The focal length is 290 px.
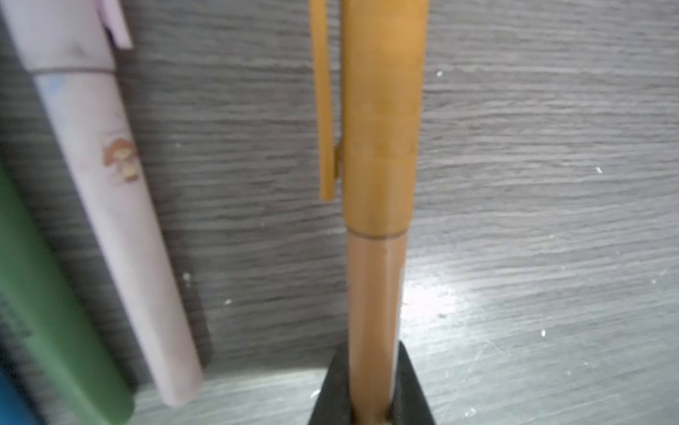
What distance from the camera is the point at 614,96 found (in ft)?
0.280

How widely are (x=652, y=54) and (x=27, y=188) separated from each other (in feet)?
0.588

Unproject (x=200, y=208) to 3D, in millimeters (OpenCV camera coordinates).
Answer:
(-36, -1, 80)

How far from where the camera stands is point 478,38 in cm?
7.5

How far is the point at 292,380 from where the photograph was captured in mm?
101

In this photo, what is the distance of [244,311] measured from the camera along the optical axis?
0.091 metres

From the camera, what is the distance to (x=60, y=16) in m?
0.056

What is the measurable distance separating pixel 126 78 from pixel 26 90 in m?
0.019

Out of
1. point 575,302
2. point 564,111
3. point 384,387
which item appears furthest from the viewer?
point 575,302

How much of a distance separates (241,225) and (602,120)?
0.393ft

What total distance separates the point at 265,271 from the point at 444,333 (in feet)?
0.220

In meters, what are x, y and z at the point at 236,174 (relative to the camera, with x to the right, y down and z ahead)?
(-0.026, -0.010, 0.078)

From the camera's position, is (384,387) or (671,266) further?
(671,266)

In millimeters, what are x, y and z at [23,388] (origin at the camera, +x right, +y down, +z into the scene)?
(-83, 43, 89)

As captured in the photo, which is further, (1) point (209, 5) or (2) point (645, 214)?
(2) point (645, 214)

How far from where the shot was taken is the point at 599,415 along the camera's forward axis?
0.438ft

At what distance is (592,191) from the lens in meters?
0.095

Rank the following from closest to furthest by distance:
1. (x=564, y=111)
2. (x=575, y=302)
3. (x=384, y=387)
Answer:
(x=384, y=387) < (x=564, y=111) < (x=575, y=302)

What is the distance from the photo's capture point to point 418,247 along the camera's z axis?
92 millimetres

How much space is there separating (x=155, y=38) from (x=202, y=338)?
7.5 centimetres

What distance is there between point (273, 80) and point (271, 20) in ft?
0.042

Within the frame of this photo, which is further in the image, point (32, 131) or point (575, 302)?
point (575, 302)

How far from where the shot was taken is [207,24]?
0.067m
